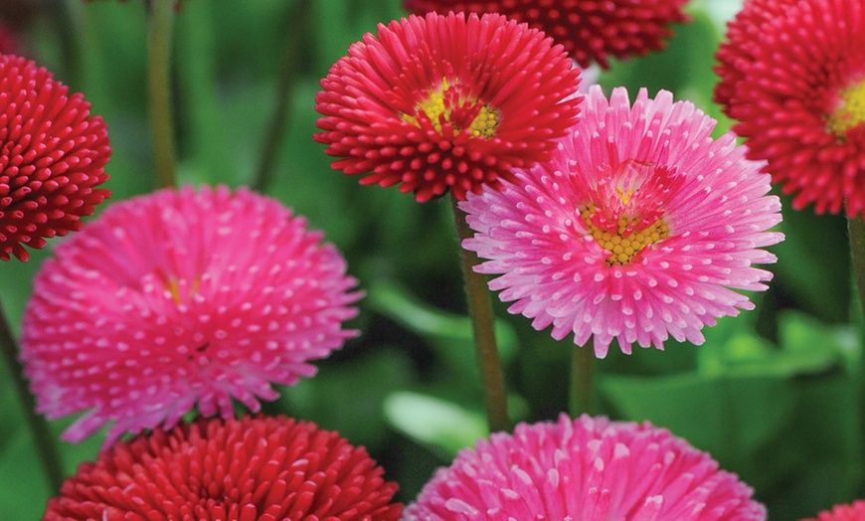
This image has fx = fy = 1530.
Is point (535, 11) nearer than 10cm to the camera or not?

No.

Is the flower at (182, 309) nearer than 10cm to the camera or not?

No.

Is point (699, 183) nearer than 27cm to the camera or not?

Yes.

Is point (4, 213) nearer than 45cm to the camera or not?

Yes.

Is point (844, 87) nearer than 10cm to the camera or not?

No.

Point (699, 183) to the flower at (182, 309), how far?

76mm.

